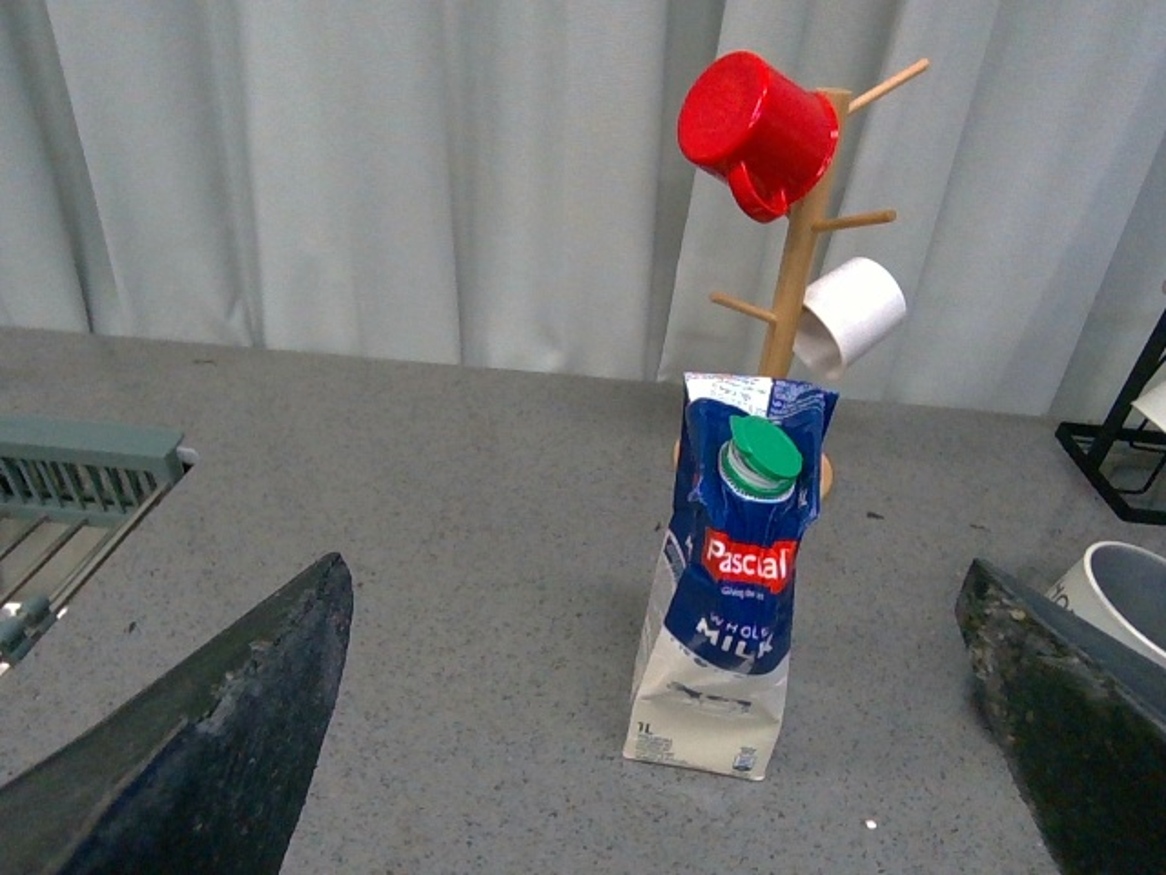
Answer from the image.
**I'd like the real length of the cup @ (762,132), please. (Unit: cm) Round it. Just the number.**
9

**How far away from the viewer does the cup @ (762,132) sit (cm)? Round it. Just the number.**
40

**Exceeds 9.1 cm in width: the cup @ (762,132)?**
no

